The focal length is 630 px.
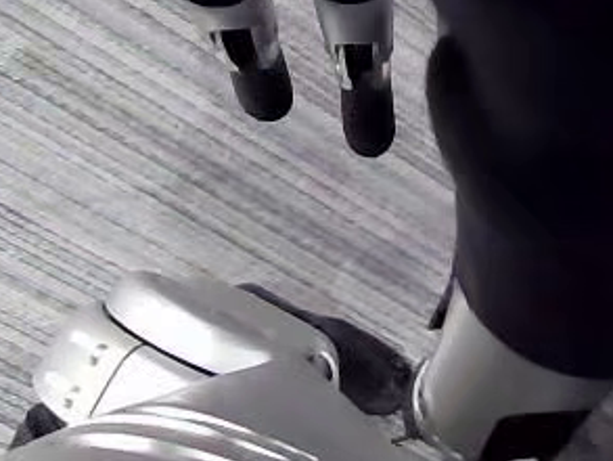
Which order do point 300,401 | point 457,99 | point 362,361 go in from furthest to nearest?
point 362,361, point 300,401, point 457,99

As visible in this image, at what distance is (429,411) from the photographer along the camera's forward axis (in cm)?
13.5

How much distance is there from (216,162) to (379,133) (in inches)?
14.41

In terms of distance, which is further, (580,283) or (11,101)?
(11,101)

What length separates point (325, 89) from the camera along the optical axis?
0.58m

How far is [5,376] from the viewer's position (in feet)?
1.87

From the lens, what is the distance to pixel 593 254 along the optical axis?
0.07 metres

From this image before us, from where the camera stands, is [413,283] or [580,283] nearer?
[580,283]

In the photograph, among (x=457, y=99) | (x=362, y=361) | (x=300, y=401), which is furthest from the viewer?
(x=362, y=361)

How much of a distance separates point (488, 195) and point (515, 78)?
0.02 m

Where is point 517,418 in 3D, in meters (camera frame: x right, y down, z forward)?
(0.042, 0.038, 0.121)

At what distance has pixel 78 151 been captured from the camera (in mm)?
577

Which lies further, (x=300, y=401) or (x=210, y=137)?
(x=210, y=137)

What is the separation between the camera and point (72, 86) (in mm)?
579

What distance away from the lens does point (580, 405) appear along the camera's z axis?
0.11 meters

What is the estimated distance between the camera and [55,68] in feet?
1.90

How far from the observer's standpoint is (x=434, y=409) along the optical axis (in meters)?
0.13

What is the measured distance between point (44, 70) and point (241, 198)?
0.610ft

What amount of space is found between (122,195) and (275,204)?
0.406 feet

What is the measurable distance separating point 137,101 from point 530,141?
0.55m

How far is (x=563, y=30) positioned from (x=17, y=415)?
59.5 centimetres

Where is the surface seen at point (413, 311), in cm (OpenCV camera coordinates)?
(9.9, 7.5, 57.8)

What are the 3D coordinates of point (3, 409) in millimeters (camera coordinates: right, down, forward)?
(-234, 143, 568)
